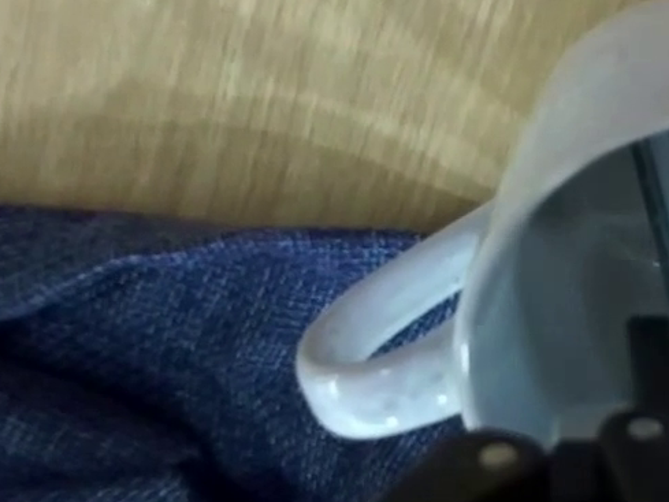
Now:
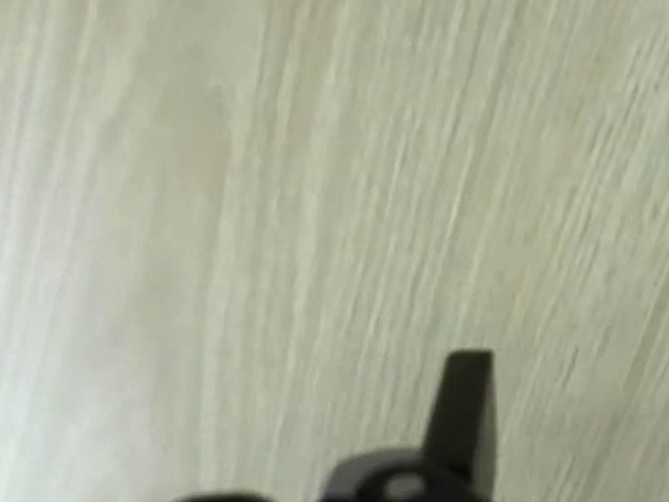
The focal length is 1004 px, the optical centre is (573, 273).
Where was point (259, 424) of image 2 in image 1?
out of view
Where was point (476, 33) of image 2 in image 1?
out of view
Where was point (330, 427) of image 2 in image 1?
out of view
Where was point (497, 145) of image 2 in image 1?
out of view
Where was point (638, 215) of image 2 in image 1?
out of view
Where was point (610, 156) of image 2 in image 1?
out of view
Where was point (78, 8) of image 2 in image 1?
out of view
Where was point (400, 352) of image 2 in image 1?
out of view
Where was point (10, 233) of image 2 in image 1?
out of view
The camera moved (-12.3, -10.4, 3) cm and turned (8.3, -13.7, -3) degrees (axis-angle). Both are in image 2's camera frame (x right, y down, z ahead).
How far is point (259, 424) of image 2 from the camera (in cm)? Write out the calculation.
In image 1: out of view, so can't triangulate
Depth ≈ 29.1 cm
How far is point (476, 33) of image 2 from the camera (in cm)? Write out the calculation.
In image 1: out of view, so can't triangulate
Depth ≈ 24.2 cm
